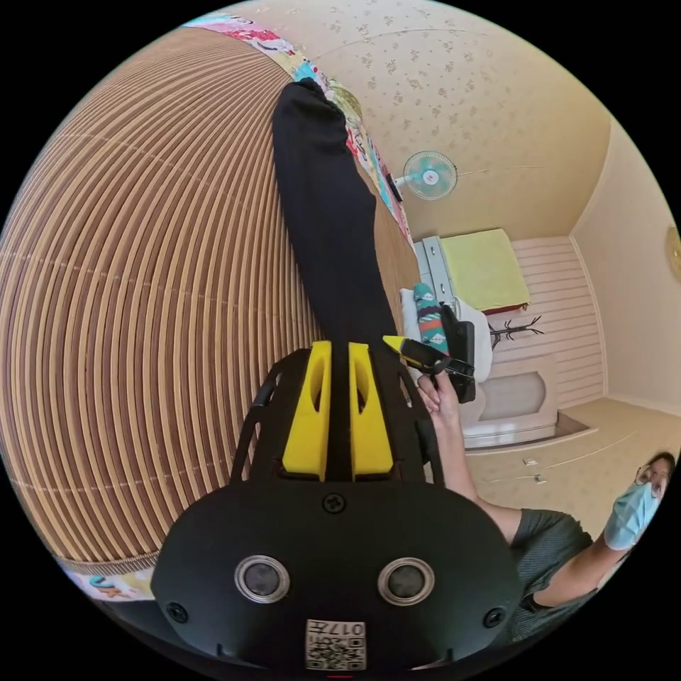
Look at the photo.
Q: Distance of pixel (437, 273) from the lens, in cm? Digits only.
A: 249.4
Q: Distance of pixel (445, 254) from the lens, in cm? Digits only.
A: 249.5
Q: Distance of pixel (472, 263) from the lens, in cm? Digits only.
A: 241.7
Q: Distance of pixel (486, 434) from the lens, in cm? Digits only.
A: 251.7
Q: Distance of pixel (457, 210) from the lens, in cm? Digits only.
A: 198.4
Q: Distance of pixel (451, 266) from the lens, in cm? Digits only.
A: 255.3
